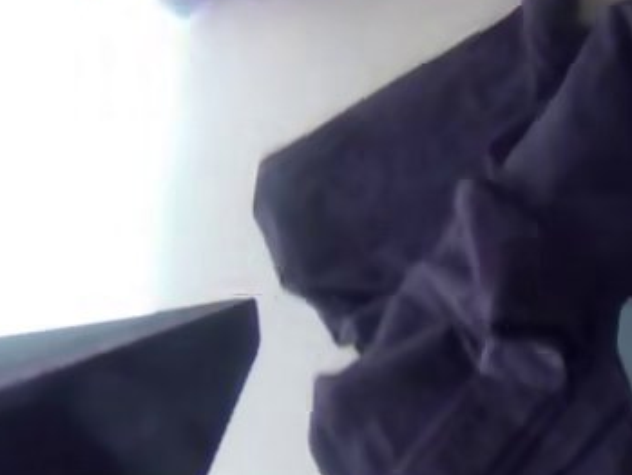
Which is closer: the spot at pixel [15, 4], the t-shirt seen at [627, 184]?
t-shirt seen at [627, 184]
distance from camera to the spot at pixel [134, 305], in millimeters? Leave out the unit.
477
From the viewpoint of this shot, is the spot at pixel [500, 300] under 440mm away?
Yep
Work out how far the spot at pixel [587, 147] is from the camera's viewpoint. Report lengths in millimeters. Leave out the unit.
185
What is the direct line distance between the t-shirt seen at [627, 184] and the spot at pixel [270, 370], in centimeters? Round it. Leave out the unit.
24
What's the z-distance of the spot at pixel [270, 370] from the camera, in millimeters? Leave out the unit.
366
